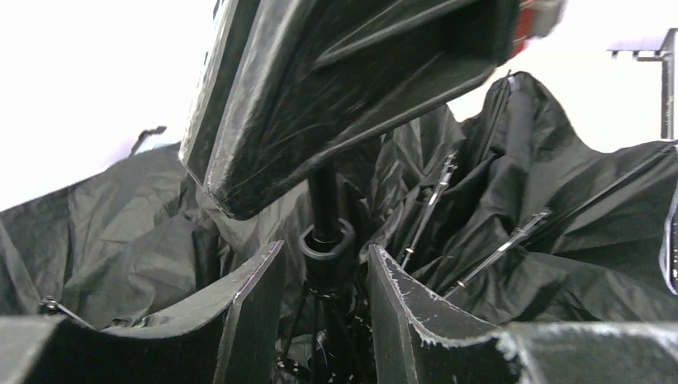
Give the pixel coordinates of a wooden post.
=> no wooden post in view
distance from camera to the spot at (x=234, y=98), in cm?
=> ~7.4 cm
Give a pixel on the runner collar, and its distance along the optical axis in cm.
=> (x=326, y=239), 11.8 cm
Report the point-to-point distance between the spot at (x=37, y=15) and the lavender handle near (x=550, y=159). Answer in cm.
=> not visible
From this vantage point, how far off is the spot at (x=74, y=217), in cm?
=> ~31.9 cm
